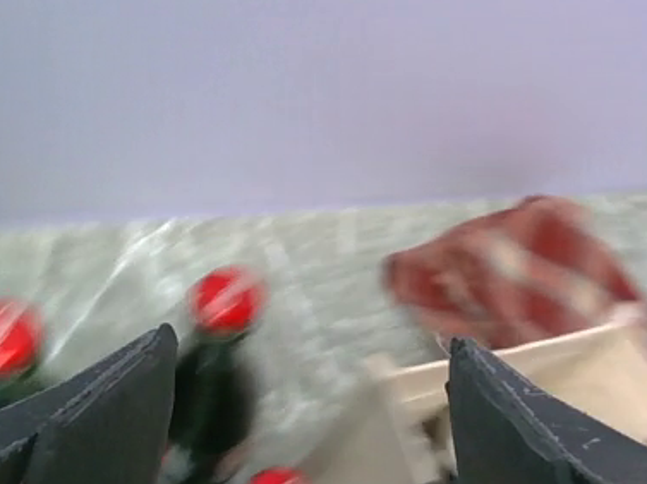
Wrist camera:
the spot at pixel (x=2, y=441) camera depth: 8.4 centimeters
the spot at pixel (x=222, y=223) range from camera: 63.5 centimeters
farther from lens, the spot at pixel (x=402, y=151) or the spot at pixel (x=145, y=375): the spot at pixel (x=402, y=151)
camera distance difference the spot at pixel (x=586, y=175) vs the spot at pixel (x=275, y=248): 12.0 centimeters
